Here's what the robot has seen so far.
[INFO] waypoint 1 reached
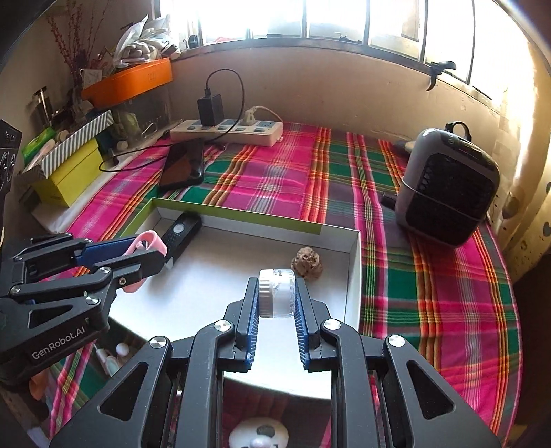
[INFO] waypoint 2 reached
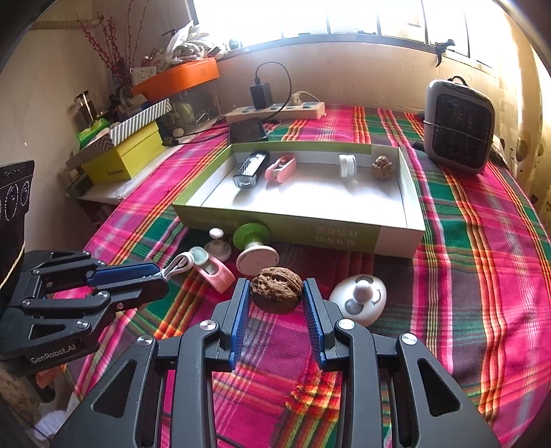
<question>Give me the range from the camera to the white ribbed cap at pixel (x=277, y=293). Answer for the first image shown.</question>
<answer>Approximately 0.102 metres</answer>
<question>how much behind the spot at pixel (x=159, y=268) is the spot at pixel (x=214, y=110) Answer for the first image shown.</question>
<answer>Approximately 0.244 metres</answer>
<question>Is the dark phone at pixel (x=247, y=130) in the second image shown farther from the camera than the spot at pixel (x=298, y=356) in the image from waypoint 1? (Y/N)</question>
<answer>Y</answer>
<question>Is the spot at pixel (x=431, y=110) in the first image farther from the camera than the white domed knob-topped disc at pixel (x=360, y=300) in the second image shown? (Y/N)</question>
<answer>Y</answer>
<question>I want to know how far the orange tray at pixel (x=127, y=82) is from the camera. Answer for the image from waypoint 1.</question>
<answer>Approximately 0.302 metres</answer>
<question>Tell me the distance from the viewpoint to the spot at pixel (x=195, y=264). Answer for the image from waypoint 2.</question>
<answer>Approximately 0.171 metres</answer>
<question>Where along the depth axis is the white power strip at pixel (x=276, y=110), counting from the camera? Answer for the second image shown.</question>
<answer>Approximately 0.442 metres</answer>
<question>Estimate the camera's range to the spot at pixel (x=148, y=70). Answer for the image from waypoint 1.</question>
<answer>Approximately 0.331 metres</answer>
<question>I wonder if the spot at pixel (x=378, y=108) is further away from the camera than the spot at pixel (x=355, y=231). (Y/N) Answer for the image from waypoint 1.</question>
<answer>Y</answer>
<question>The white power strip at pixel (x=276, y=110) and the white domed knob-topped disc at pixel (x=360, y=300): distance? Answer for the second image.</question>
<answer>Approximately 0.460 metres</answer>
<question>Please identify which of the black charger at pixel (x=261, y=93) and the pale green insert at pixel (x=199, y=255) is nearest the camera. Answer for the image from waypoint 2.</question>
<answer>The pale green insert</answer>
